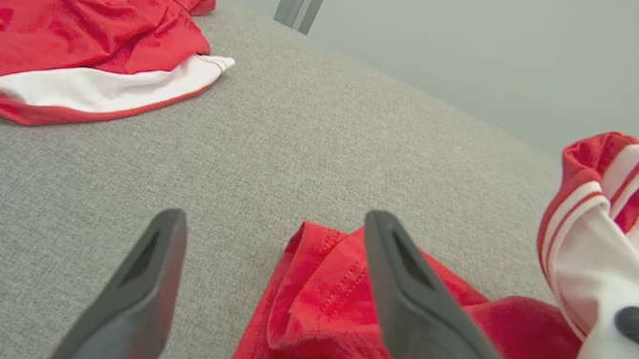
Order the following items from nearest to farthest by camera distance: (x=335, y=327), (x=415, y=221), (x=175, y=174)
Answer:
(x=335, y=327) → (x=175, y=174) → (x=415, y=221)

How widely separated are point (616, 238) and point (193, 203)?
0.18 m

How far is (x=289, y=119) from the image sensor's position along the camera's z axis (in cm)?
32.2

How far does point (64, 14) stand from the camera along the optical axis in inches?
10.80

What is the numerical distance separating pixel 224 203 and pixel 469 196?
0.611ft

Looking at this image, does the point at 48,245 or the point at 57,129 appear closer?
the point at 48,245

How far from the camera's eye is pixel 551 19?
74.2 cm

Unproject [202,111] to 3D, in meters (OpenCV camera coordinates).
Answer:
(-0.074, -0.043, 0.288)

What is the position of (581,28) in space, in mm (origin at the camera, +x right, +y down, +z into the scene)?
(385, -224, 742)

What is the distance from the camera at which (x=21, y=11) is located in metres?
0.27

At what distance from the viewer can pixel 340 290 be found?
0.20 meters

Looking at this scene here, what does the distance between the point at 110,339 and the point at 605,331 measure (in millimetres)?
157

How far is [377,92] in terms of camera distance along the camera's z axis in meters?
0.43

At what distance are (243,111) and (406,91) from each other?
0.723 feet

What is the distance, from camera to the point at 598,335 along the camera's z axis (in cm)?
16.0

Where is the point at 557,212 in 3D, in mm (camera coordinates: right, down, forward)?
(91, 13, 190)

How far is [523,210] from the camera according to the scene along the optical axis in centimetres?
36.3

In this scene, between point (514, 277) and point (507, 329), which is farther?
point (514, 277)

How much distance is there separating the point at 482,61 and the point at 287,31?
1.435 feet

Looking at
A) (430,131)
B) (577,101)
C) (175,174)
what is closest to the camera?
(175,174)

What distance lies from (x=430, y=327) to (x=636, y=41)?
0.83 meters

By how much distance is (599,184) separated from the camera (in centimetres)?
18.5

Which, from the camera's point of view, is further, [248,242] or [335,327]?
[248,242]
